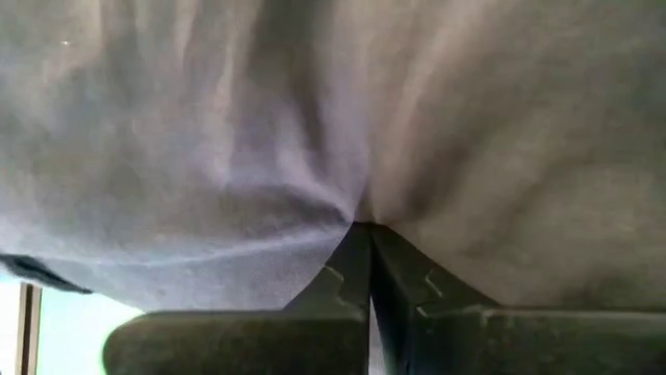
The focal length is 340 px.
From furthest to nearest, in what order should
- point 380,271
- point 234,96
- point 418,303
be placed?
point 234,96, point 380,271, point 418,303

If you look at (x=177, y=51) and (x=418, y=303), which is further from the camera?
(x=177, y=51)

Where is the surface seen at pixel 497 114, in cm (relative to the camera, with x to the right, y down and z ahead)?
(4.7, -2.1, 9.5)

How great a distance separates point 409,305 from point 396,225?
0.135 feet

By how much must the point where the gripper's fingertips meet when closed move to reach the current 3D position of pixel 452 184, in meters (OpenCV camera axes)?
(0.025, -0.020, -0.009)

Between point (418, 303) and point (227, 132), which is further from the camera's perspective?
point (227, 132)

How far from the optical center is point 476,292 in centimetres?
6.3

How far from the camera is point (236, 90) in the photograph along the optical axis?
0.378 feet

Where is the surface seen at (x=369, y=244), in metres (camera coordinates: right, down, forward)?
(0.010, 0.014, 0.088)

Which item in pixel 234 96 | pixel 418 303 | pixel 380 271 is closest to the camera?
pixel 418 303

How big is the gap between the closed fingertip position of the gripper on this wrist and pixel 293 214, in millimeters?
27

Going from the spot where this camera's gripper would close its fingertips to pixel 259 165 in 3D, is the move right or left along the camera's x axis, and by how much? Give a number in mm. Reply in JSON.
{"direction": "left", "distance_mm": 36}

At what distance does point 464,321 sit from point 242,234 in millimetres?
93

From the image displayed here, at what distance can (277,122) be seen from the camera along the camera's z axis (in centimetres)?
11.3

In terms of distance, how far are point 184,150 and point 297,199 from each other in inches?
1.99

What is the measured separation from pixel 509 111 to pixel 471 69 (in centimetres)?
1.6

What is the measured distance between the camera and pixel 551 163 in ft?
0.303

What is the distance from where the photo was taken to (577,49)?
8.6 centimetres

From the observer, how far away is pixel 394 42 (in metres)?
0.097

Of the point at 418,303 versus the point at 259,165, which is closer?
the point at 418,303

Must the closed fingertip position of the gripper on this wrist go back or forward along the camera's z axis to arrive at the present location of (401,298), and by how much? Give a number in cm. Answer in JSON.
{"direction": "back", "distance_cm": 4.0}

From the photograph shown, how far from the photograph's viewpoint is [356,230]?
0.318ft

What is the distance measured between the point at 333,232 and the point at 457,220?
0.131 feet

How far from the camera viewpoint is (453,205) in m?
0.101

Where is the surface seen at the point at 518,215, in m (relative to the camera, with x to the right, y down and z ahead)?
(0.053, 0.008, 0.096)

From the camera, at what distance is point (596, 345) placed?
3.4 centimetres

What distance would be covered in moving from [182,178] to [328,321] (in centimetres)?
11.4
